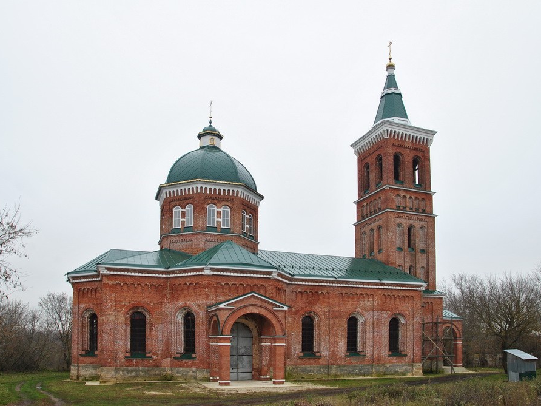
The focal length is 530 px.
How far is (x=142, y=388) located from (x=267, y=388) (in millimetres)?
5671

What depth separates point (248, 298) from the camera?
1020 inches

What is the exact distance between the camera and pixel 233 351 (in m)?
27.8

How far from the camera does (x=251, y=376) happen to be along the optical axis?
28.0 meters

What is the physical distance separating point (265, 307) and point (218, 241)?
7.33 m

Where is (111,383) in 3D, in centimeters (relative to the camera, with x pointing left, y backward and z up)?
(776, -2558, -882)

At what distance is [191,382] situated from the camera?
85.2ft

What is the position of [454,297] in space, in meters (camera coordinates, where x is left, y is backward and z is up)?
(-24.17, -69.70, -12.35)

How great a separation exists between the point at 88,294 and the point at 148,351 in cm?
469

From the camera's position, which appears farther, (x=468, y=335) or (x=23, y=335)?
(x=468, y=335)

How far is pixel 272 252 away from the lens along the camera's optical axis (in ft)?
115

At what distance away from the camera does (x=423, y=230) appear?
3921 centimetres

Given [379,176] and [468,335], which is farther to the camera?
[468,335]

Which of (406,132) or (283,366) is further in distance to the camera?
(406,132)

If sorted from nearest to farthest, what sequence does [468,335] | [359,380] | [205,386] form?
[205,386] < [359,380] < [468,335]

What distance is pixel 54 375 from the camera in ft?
111

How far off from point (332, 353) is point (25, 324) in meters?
36.0

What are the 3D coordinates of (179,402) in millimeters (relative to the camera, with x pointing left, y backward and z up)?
(3375, -19505, -7426)

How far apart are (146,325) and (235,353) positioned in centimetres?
495

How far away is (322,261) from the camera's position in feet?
114

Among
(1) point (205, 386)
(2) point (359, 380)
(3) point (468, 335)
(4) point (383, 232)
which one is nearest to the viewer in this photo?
(1) point (205, 386)

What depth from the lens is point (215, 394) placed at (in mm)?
22076

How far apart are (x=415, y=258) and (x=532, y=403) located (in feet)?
77.2
